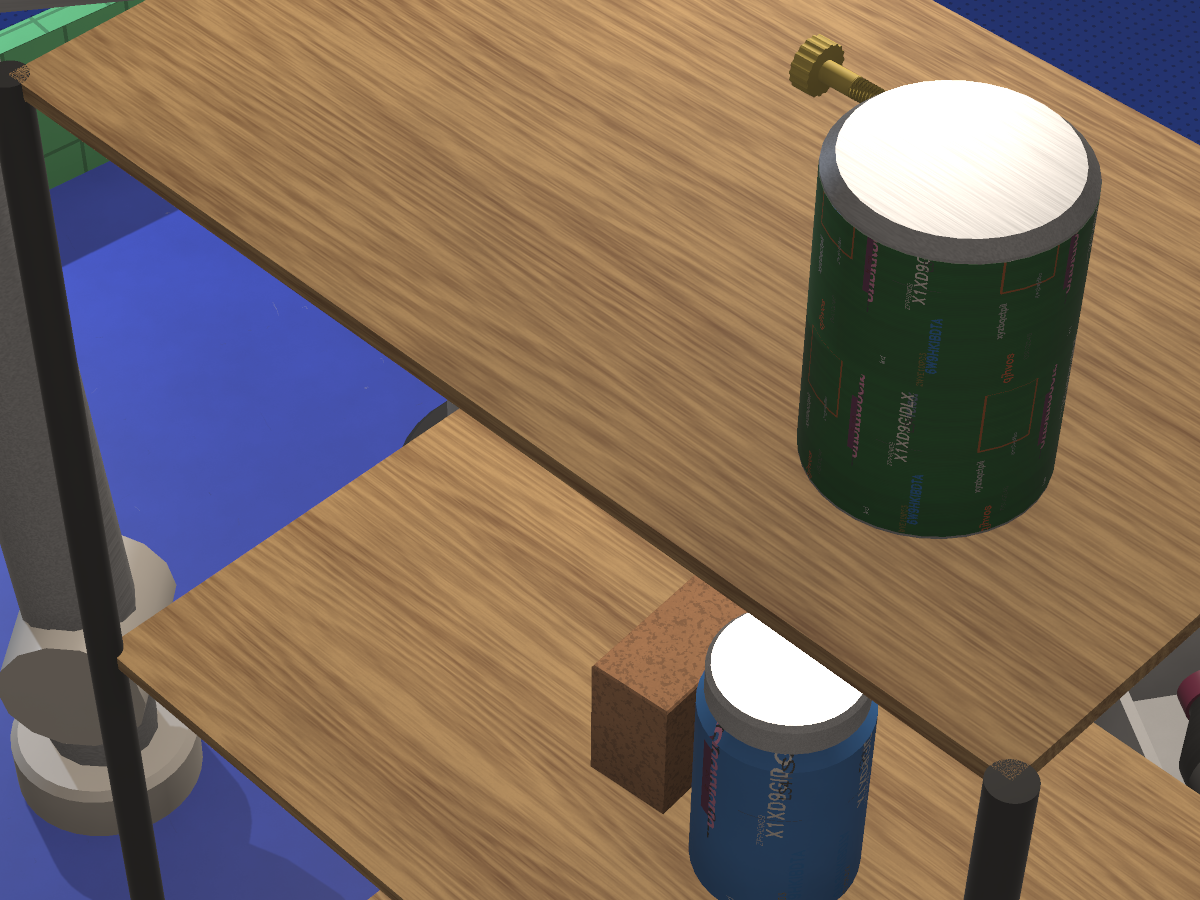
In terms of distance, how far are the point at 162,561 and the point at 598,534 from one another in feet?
1.03

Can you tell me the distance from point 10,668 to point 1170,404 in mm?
707

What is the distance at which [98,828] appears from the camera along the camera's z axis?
4.737 feet

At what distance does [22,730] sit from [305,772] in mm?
393

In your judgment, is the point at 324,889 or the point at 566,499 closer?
the point at 566,499

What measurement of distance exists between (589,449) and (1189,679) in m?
0.73

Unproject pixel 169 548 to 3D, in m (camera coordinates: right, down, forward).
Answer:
(-0.240, 0.055, 1.596)

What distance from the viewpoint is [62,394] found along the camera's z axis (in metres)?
1.04

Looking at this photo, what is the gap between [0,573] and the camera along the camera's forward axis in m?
1.58

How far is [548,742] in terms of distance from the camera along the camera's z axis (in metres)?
1.12

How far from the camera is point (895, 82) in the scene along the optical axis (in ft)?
3.12

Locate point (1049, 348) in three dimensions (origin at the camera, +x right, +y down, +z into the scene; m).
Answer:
(0.119, -0.027, 0.759)

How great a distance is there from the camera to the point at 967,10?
3.43m

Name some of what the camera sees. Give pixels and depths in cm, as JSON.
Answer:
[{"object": "can", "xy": [943, 306], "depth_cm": 73.7}, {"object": "jar", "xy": [777, 770], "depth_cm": 99.4}]

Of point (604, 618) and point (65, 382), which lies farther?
point (604, 618)

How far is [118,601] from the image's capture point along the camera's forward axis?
1.37 meters

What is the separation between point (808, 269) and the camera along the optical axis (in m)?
0.88

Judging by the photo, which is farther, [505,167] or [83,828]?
[83,828]
